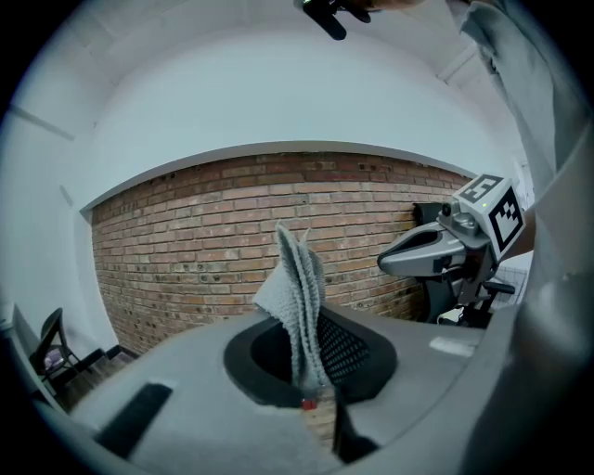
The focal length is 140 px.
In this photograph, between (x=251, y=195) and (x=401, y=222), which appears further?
(x=401, y=222)

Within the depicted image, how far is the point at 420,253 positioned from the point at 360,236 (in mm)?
597

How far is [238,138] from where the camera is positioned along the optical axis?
50.5cm

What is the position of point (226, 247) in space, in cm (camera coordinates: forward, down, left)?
(64.7, 5.7, 35.9)

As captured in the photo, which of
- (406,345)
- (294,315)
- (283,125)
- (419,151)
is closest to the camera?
(406,345)

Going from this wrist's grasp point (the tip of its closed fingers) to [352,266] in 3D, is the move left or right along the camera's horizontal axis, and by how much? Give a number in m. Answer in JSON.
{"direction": "right", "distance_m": 0.268}

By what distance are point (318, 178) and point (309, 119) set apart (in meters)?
0.287

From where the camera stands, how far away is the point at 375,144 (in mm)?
551

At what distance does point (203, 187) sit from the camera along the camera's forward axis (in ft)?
2.076

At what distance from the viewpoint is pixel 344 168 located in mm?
690

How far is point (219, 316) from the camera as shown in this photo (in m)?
0.643

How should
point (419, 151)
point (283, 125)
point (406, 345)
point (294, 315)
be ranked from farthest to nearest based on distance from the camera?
1. point (419, 151)
2. point (283, 125)
3. point (294, 315)
4. point (406, 345)

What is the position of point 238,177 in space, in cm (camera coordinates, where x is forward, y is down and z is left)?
(64.7, -29.5, 31.1)

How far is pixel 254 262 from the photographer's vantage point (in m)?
0.659

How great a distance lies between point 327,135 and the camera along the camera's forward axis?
0.532 m

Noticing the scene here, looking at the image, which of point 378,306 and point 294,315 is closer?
point 294,315

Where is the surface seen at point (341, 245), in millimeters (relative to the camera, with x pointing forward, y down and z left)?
(693, 49, -211)

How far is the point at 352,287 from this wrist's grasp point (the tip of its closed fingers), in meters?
0.689

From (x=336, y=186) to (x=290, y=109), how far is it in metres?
0.438

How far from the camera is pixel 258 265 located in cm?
66.1

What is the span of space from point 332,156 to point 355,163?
0.137 meters

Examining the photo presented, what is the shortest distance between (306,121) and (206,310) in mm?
1076

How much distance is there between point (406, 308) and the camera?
0.740 metres

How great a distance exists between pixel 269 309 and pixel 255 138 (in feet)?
2.139

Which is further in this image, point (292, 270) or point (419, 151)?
point (419, 151)

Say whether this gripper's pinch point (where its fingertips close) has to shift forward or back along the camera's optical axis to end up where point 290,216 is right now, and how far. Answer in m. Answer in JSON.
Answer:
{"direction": "forward", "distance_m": 0.561}

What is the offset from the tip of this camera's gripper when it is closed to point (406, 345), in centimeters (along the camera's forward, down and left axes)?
(-7.1, -0.9, -3.5)
